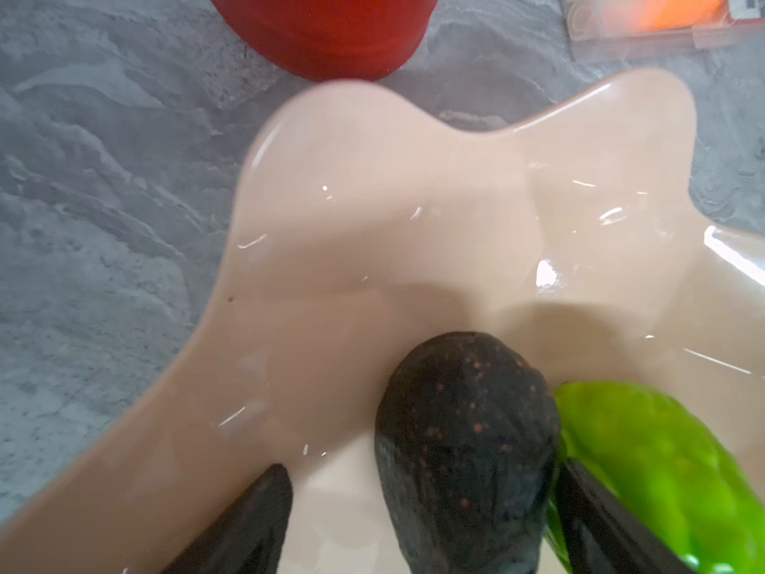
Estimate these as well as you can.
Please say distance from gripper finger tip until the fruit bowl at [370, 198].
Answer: 7.6 cm.
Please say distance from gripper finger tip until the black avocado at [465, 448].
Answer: 2.5 cm.
